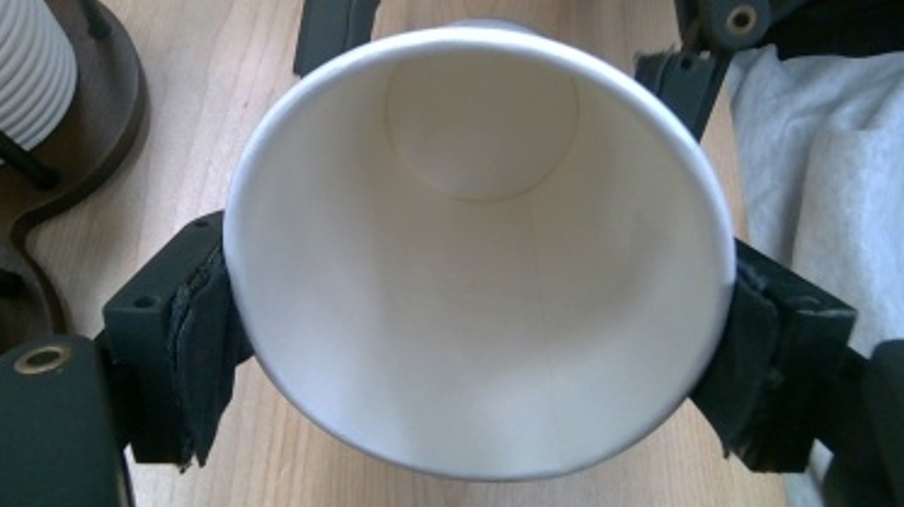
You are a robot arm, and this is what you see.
Tell me the distance from the viewpoint to the white paper cup at <478, 241>. That's 5.3 inches.
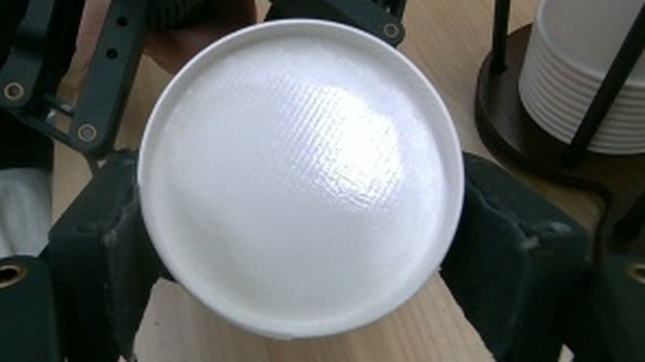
Tell me the distance from the viewpoint to the white paper cup at <299, 162>. That's 3.3 inches.
